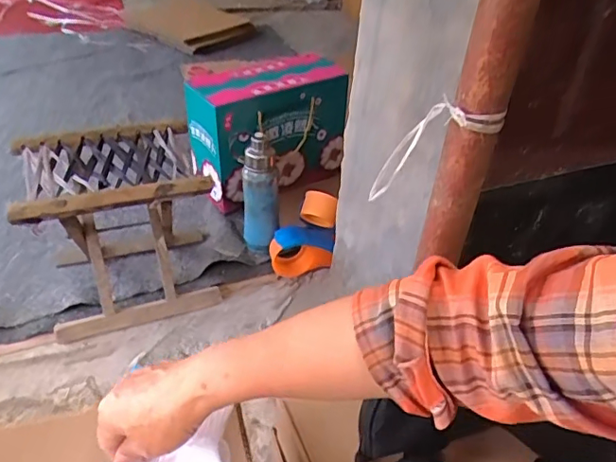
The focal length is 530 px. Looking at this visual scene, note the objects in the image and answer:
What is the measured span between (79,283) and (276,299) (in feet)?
1.23

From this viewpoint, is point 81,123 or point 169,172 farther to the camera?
point 81,123

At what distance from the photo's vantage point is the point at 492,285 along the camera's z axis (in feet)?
0.99

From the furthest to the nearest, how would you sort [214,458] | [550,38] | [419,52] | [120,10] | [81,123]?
1. [120,10]
2. [81,123]
3. [419,52]
4. [550,38]
5. [214,458]

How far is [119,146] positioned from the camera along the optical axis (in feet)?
2.99

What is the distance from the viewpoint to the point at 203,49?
2089 millimetres

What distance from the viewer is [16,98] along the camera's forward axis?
181.4cm

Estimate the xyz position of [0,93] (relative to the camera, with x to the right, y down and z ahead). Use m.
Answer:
(-1.007, -0.452, 1.792)

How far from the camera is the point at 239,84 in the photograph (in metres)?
1.12

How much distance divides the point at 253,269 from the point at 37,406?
1.408 ft

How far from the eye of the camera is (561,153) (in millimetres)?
672

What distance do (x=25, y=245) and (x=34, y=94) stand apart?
0.98m

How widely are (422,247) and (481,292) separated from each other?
26.7cm

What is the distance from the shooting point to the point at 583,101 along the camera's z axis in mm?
646

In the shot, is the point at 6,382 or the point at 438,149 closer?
the point at 438,149

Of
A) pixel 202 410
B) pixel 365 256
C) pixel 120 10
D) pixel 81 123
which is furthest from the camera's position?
pixel 120 10

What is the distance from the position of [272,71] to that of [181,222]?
414 millimetres

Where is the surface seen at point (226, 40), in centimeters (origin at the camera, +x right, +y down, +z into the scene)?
(-31.0, -73.1, 204.9)

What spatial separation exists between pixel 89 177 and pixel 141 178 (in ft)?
0.25

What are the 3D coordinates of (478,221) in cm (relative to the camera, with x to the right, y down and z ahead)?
(21.4, -1.2, 65.6)

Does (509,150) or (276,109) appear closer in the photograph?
(509,150)

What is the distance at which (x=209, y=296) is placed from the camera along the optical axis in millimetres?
1002

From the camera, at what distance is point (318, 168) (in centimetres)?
133.4
